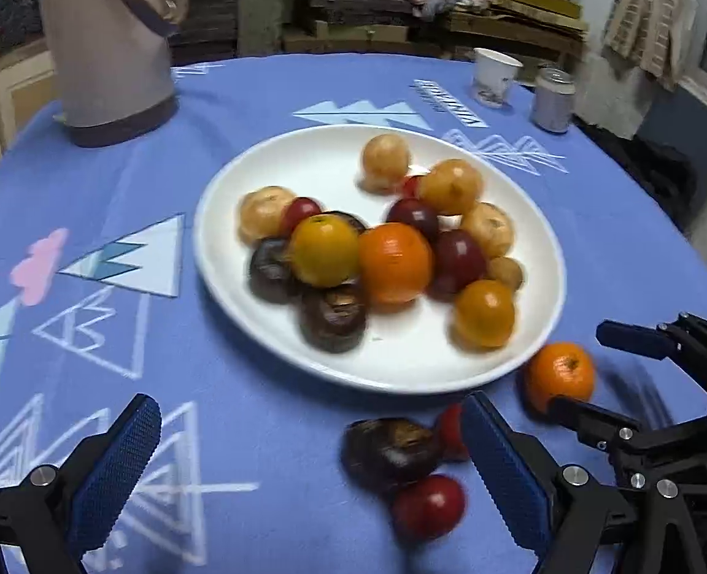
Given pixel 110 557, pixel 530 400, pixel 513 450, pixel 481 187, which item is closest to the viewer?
pixel 513 450

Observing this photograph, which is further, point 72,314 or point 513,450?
point 72,314

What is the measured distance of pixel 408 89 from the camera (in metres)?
0.518

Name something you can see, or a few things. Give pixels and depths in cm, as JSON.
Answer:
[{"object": "beige thermos jug", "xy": [107, 8], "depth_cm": 24.8}, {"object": "white plate", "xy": [218, 266], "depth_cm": 21.1}, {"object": "dark brown fruit", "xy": [390, 453], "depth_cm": 15.0}, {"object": "can", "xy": [552, 100], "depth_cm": 45.3}, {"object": "paper cup", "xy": [494, 79], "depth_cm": 48.4}, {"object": "mandarin", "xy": [560, 376], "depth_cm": 18.2}]

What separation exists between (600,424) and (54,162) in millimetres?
555

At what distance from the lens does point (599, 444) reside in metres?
0.139

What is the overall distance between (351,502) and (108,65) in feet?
1.512

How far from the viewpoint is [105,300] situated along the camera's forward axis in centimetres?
21.8

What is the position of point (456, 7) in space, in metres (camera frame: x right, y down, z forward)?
(0.420, -1.036, 1.087)

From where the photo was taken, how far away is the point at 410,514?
0.141 meters

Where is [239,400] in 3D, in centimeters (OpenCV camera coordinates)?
(-6.0, 6.1, 18.9)

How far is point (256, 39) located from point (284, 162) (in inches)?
47.53

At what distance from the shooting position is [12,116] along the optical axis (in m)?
0.853

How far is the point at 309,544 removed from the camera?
5.70 inches

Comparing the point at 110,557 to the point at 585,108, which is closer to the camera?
the point at 110,557

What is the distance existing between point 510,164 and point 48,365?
0.478 m

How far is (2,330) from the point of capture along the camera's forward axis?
7.30 inches

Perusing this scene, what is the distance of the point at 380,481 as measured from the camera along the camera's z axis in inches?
5.87
